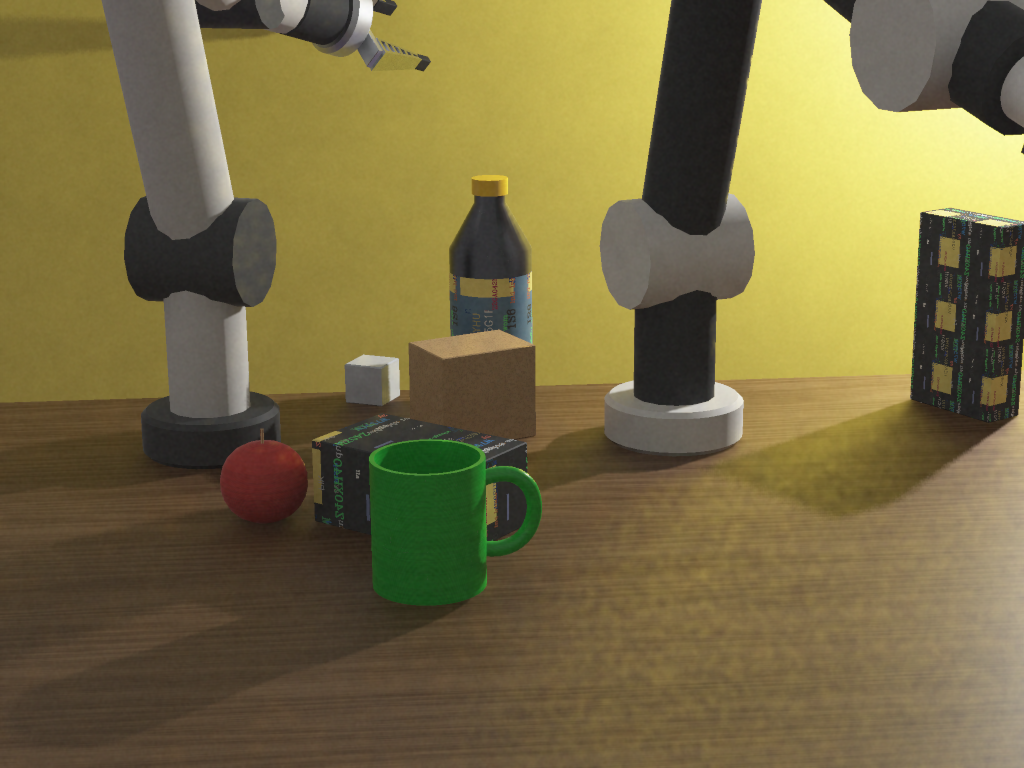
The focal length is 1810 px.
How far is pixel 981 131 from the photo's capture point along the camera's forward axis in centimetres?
192.7

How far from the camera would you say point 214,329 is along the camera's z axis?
1.36 meters

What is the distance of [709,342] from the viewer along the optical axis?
1402mm

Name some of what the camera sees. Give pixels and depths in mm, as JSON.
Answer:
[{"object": "box", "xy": [969, 314], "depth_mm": 1470}]

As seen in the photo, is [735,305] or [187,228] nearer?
[187,228]

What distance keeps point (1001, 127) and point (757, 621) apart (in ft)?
1.05

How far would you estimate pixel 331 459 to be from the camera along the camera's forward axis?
123.7cm

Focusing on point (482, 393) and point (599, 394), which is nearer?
point (482, 393)

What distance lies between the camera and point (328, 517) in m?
1.25

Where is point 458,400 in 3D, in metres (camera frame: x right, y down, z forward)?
(-0.041, 0.013, 1.404)

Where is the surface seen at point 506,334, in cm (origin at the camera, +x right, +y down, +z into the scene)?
(-0.4, -4.0, 145.9)

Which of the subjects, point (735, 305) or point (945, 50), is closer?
point (945, 50)

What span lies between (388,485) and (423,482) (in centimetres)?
2.3

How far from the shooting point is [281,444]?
125.2cm

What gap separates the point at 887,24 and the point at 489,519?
413mm

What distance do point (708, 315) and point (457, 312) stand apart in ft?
0.73

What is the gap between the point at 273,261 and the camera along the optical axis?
140.0 centimetres

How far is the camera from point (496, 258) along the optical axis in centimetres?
147.1
